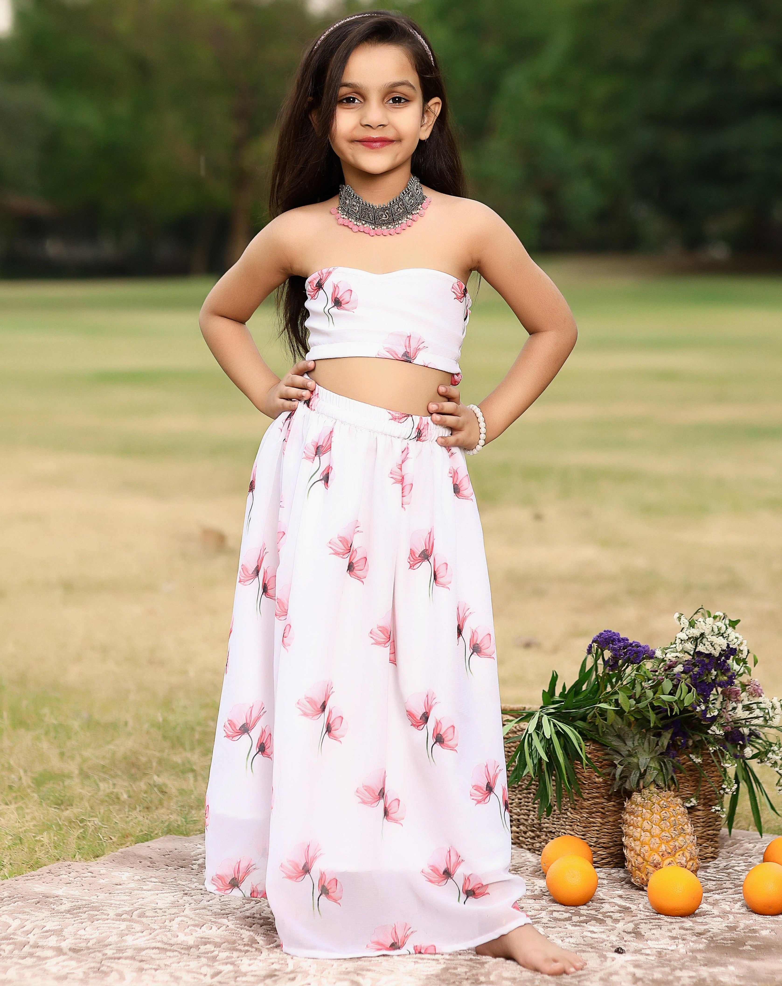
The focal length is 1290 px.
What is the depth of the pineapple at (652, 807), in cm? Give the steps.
Endpoints: (615, 718), (646, 888)
Actual size: about 42.6 cm
Size in pixels = sqrt((646 - 615)^2 + (888 - 718)^2) = 173 px
Distance = focal length * actual size / size in pixels = 1290 * 42.6 / 173 = 317.7 cm
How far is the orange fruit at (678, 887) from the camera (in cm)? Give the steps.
Endpoints: (647, 890), (702, 890)
Actual size: about 12.5 cm
Size in pixels = 702 - 647 = 55 px
Distance = focal length * actual size / size in pixels = 1290 * 12.5 / 55 = 293.2 cm
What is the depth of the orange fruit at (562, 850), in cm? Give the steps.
Endpoints: (540, 860), (590, 849)
Actual size: about 12.8 cm
Size in pixels = sqrt((590 - 540)^2 + (860 - 849)^2) = 51 px
Distance = focal length * actual size / size in pixels = 1290 * 12.8 / 51 = 323.8 cm
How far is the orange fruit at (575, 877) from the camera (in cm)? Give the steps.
Endpoints: (545, 880), (598, 880)
Actual size: about 12.2 cm
Size in pixels = 598 - 545 = 53 px
Distance = focal length * actual size / size in pixels = 1290 * 12.2 / 53 = 296.9 cm
